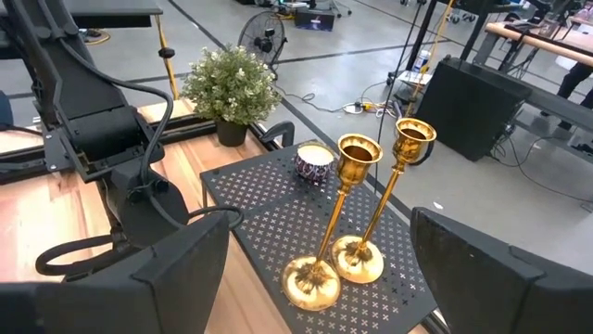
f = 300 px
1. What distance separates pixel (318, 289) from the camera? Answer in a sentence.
From the lens, pixel (318, 289) is about 322 millimeters away.
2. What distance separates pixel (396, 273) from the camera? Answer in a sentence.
From the lens, pixel (396, 273) is about 365 millimeters away.
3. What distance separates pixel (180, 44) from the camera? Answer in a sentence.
From the lens, pixel (180, 44) is about 3260 millimeters away.
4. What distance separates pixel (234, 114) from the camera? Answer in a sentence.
From the lens, pixel (234, 114) is about 596 millimeters away.
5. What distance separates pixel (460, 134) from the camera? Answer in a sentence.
From the lens, pixel (460, 134) is about 2255 millimeters away.
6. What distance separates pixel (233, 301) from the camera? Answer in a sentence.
From the lens, pixel (233, 301) is about 449 millimeters away.
